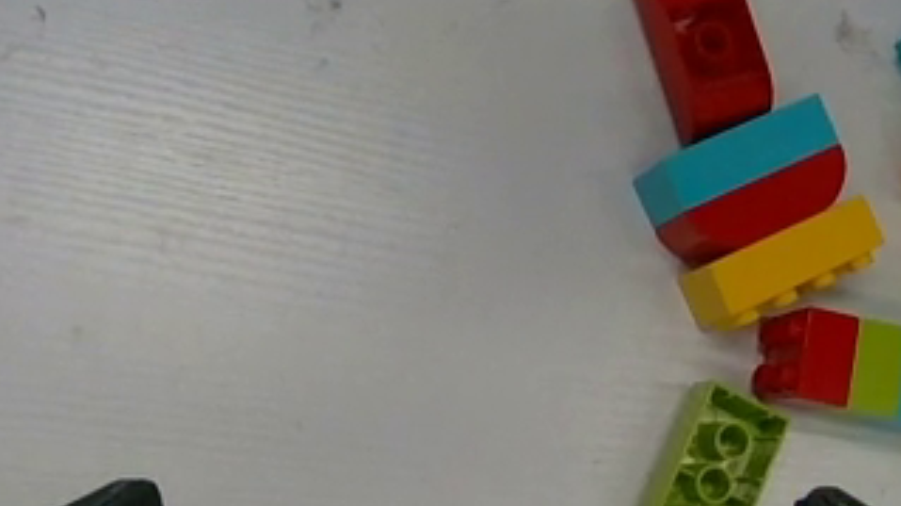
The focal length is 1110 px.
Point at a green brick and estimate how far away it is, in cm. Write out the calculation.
Location: (707, 484)
Endpoints: (659, 463), (755, 503)
Apparent size = sqrt((755 - 659)^2 + (503 - 463)^2) = 104 px
Actual size: about 3.6 cm
Distance = focal length * actual size / apparent size = 1110 * 3.6 / 104 = 38.4 cm
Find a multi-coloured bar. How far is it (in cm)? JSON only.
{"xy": [882, 368], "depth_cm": 37.2}
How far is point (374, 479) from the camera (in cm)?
36.5
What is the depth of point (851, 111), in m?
0.41
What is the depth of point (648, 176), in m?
0.38
